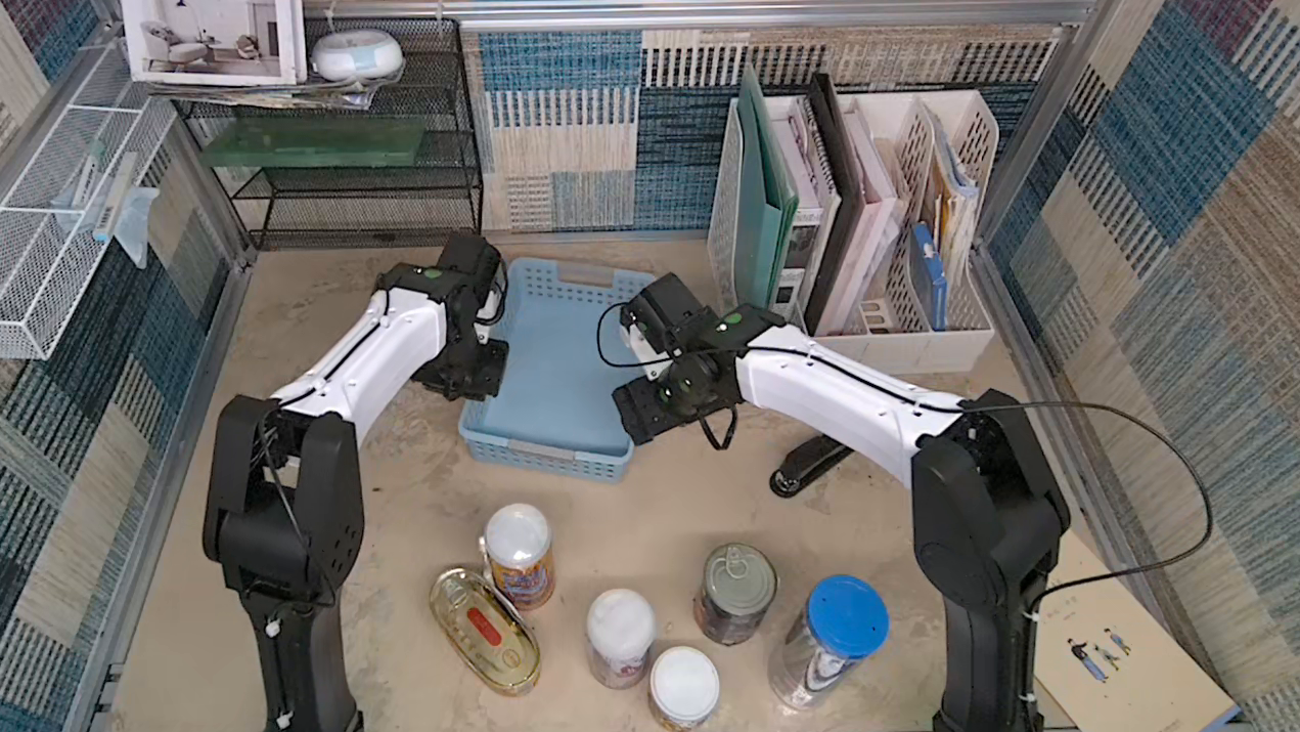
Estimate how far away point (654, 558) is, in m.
0.905
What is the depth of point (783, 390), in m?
0.624
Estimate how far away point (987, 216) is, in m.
1.218
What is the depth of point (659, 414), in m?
0.836
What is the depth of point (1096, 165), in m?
0.998
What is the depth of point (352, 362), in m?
0.588
